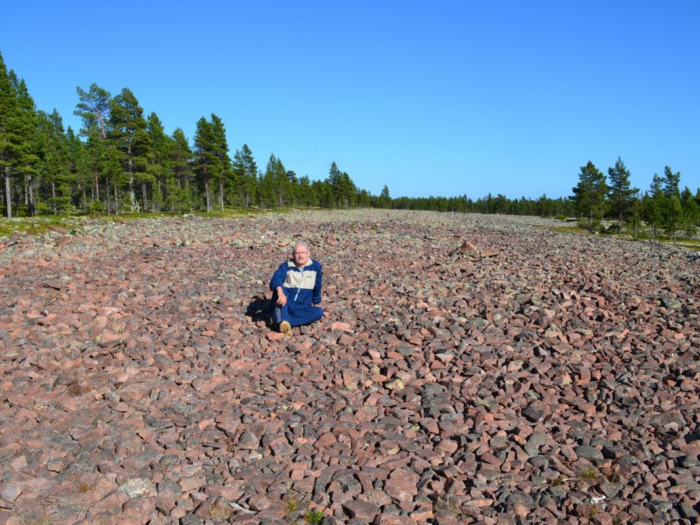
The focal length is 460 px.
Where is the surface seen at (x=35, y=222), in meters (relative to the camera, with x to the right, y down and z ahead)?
(-24.12, -3.03, 34.47)

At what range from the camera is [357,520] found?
16.2 ft

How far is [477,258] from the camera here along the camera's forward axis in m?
19.4

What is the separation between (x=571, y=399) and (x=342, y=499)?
170 inches

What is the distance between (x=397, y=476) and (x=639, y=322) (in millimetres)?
8279

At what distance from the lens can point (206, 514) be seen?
4.93 meters

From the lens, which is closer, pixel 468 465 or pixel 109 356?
pixel 468 465

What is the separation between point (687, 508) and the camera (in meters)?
5.04

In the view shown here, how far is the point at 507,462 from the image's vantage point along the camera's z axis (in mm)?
5922

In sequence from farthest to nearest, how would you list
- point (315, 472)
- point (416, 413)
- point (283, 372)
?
point (283, 372)
point (416, 413)
point (315, 472)

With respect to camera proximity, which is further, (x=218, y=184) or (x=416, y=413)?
(x=218, y=184)

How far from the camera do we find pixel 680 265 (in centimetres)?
2088

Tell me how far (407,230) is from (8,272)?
24381 mm

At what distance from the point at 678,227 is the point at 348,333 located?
63.0 meters

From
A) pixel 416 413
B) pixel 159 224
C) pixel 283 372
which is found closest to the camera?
pixel 416 413

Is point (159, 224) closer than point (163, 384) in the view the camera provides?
No

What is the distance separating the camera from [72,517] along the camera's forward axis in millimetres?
4678

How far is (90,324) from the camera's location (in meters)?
9.75

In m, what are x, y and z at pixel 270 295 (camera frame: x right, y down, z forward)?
(-2.17, 0.90, 12.36)

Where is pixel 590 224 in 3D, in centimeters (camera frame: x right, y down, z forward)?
(3750, -588, 7183)

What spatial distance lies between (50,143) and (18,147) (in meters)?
23.4

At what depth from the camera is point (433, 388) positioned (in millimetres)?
7834

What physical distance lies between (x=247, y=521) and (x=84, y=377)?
4.59 meters
